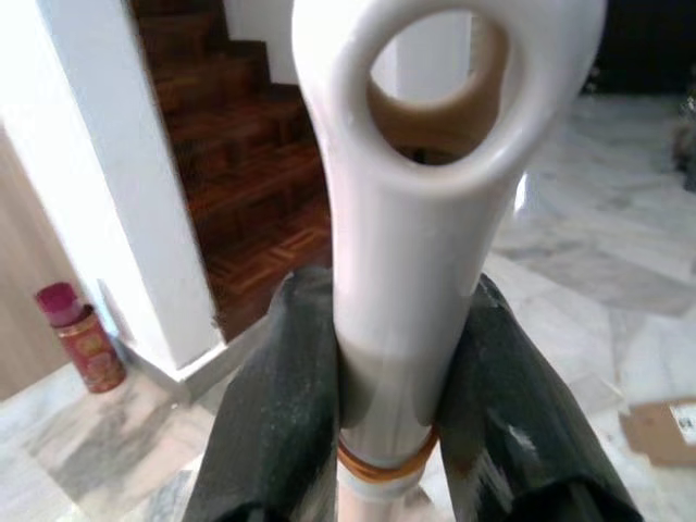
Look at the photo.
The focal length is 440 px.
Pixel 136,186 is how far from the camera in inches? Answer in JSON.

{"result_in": 33.9}

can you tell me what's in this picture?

a glossy white handle-like piece with a hole in its end is held between two dark gripper fingers, with a marble floor, wooden stairs and a red container in the background.

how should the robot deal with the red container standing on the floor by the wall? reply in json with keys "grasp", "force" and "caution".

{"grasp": "close the fingers around the sides of the body", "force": "gentle but firm", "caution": "keep it upright and avoid bumping the wall beside it"}

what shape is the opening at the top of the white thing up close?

it's a rounded oval hole.

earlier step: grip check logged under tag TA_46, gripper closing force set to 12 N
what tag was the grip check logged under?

tag TA_46

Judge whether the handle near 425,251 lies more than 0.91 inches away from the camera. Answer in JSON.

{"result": true}

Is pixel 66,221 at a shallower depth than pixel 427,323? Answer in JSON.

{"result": false}

